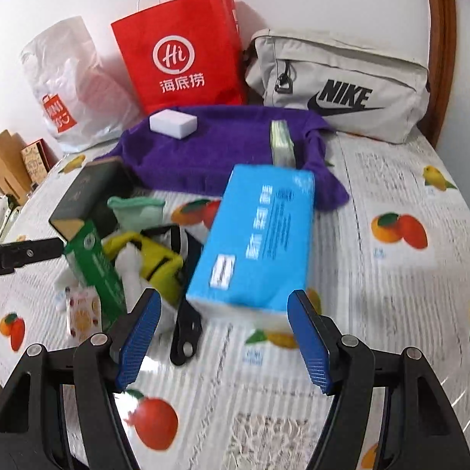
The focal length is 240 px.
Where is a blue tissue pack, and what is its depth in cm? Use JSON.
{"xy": [254, 240], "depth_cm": 18.5}
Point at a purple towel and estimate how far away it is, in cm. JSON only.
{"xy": [220, 144], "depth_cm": 38.2}
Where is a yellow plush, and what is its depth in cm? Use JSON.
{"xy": [150, 259], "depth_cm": 23.6}
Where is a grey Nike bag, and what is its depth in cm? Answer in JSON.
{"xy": [338, 83], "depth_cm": 30.1}
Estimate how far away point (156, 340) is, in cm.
20.2
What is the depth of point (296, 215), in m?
0.195
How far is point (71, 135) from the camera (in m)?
0.436
